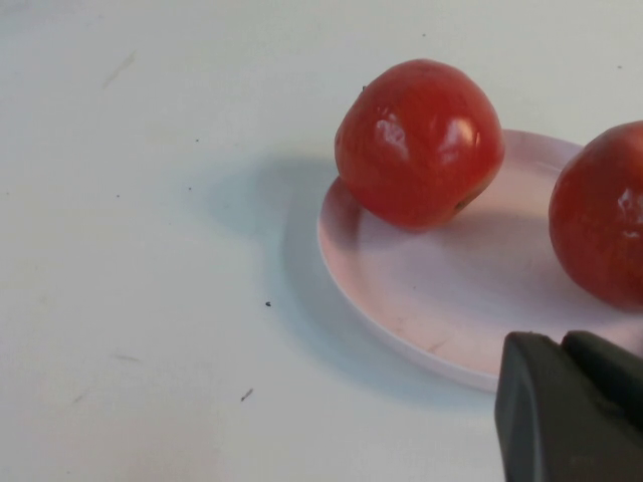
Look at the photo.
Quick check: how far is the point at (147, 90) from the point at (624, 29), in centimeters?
That's roughly 40.5 centimeters.

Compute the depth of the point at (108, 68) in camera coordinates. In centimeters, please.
47.5 centimeters or so.

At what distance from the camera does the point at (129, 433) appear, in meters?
About 0.241 meters.

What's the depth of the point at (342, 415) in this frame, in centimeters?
The point at (342, 415) sits about 24.6 centimeters away.

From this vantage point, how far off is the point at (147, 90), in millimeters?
450 millimeters, roughly.

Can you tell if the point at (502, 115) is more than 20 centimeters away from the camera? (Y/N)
Y

